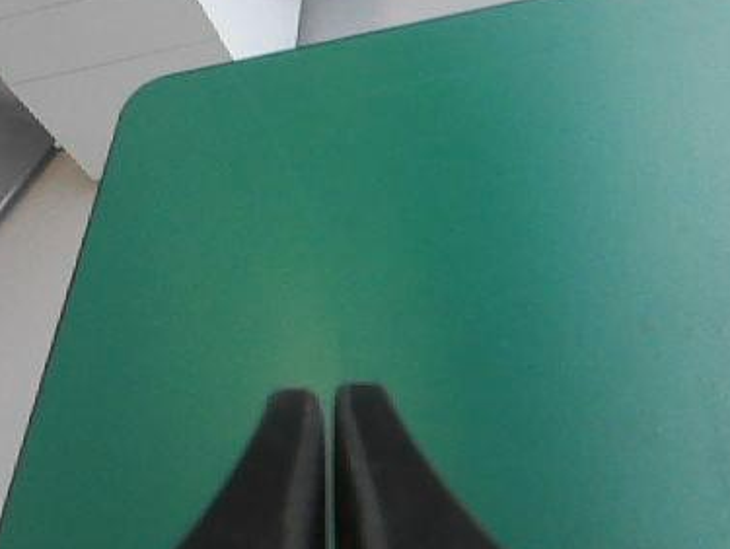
The segment joining the white cabinet at <73, 0> and point <158, 215> has a length of 91.4 cm.
Straight-line distance, point <318, 489> to point <102, 232>: 49.5 cm.
In camera coordinates, the white cabinet at <73, 0> has a depth of 134.5 cm.
Point <158, 215> lies at roughly 55.9 cm from the camera.
